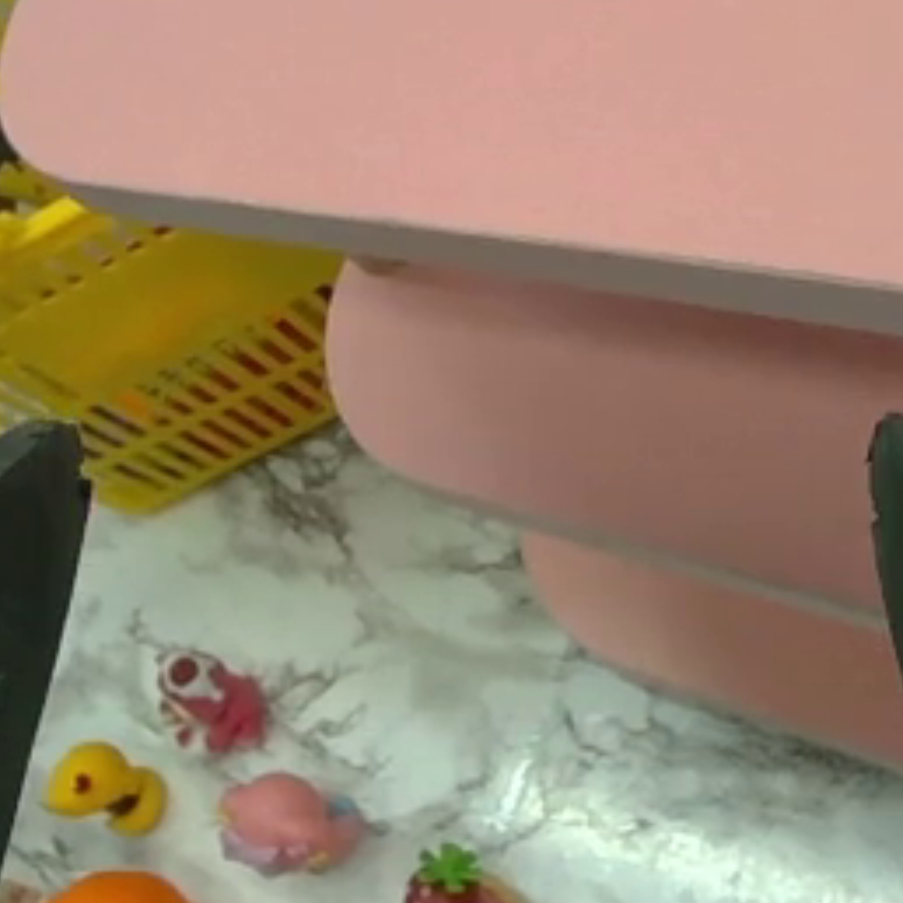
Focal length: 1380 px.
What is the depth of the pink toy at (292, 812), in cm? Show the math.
True size ≈ 3.6 cm
Edges: (289, 774), (297, 864)
Size in pixels = √((297 - 289)² + (864 - 774)²) = 90 px
Depth = focal length × true size / size in pixels = 1380 × 3.6 / 90 = 55.2 cm
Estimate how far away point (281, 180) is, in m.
0.298
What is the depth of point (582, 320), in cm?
46.2
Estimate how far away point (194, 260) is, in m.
0.624
